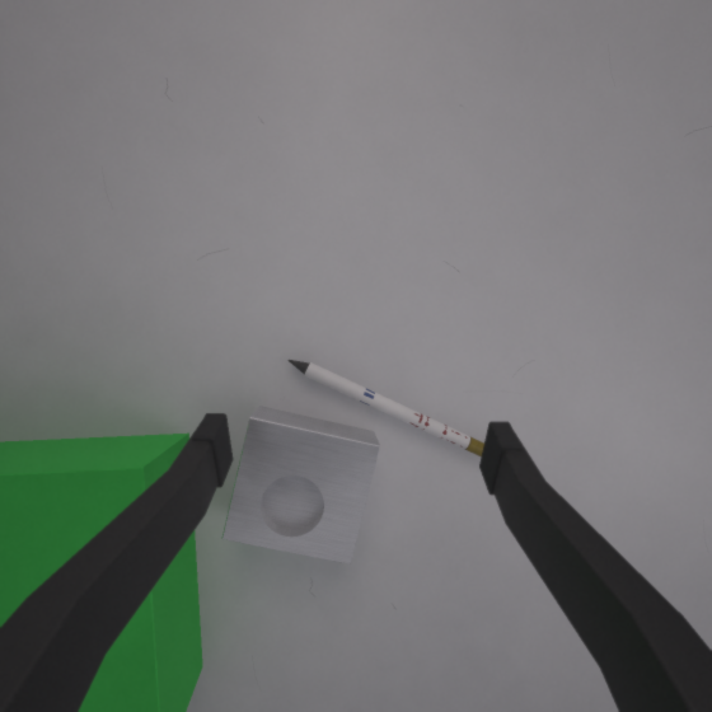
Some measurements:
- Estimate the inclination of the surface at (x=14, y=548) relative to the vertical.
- ~90 deg.
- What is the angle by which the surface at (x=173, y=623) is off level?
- ~90 deg.
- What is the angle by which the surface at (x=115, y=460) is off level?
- ~90 deg.
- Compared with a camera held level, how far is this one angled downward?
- ~85 deg.
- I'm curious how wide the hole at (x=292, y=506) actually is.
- ~31 millimeters.
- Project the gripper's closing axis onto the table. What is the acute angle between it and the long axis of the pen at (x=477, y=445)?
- ~24 deg.
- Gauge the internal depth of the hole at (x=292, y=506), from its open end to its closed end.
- ~7 millimeters.
